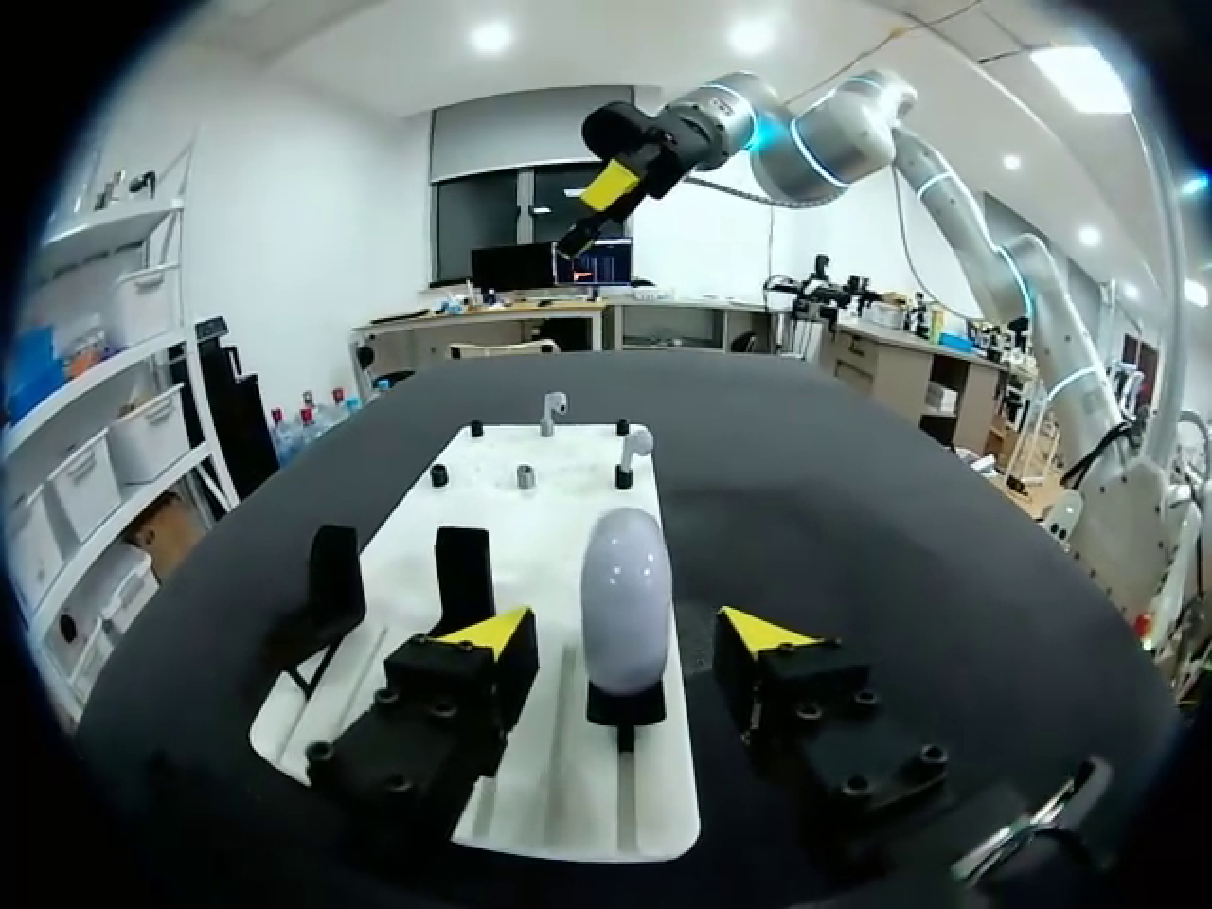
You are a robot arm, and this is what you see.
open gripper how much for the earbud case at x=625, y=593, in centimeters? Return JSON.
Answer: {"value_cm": 2.2}
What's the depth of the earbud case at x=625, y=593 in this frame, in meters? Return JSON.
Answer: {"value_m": 0.089}
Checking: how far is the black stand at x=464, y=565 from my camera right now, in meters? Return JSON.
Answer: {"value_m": 0.132}
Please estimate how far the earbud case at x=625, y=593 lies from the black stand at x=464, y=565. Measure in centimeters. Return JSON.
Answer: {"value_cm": 7.2}
